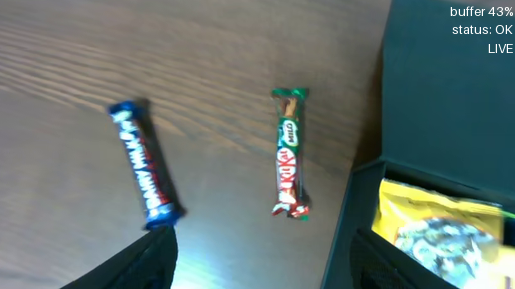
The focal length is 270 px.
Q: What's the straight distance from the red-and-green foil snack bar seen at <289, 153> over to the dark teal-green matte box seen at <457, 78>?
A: 0.202 meters
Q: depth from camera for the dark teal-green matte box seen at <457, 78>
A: 0.285 meters
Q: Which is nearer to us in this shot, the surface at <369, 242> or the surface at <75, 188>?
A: the surface at <369, 242>
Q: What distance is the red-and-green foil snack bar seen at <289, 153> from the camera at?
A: 0.268 meters
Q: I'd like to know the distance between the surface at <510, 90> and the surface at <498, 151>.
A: 0.106 meters
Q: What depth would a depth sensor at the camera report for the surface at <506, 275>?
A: 0.193 meters
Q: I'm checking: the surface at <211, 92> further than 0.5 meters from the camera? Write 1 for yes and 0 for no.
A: 0
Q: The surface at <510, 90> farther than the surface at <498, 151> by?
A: 0.056 meters
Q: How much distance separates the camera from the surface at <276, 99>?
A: 0.291 meters
